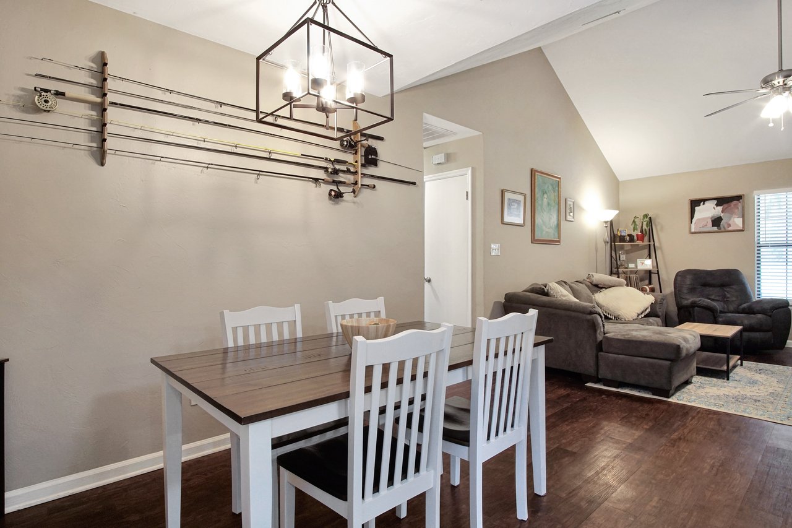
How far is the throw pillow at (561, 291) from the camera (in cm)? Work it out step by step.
Endpoints: (546, 292), (576, 298)
Actual size ≈ 30.1 cm
Apparent size = sqrt((576 - 546)^2 + (298 - 292)^2) = 31 px
Focal length ≈ 430 px
Distance from the camera = focal length * actual size / apparent size = 430 * 30.1 / 31 = 417.5 cm
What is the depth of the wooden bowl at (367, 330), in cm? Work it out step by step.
Endpoints: (343, 335), (395, 320)
Actual size ≈ 21.5 cm
Apparent size = sqrt((395 - 343)^2 + (335 - 320)^2) = 54 px
Distance from the camera = focal length * actual size / apparent size = 430 * 21.5 / 54 = 171.2 cm
